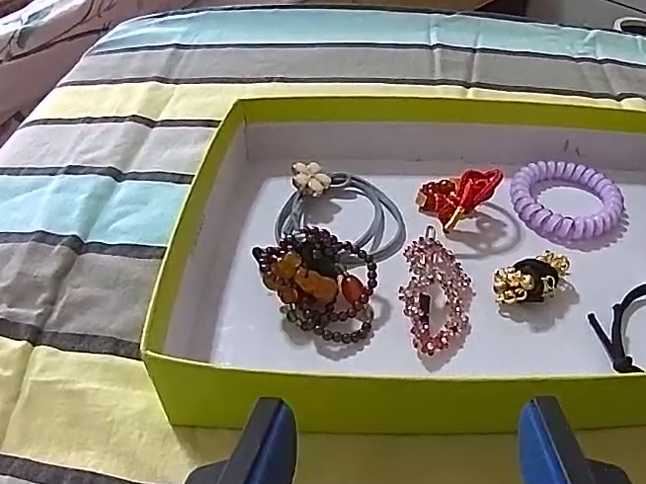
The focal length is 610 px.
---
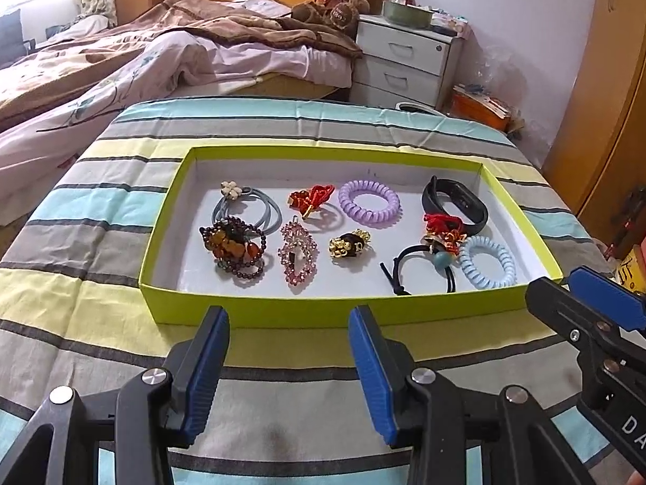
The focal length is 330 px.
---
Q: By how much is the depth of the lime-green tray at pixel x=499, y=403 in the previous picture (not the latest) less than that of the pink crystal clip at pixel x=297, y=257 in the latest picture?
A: 4.9 cm
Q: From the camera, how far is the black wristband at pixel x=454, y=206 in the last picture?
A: ~27.6 cm
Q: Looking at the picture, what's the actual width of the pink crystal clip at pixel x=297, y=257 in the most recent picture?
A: ~2.7 cm
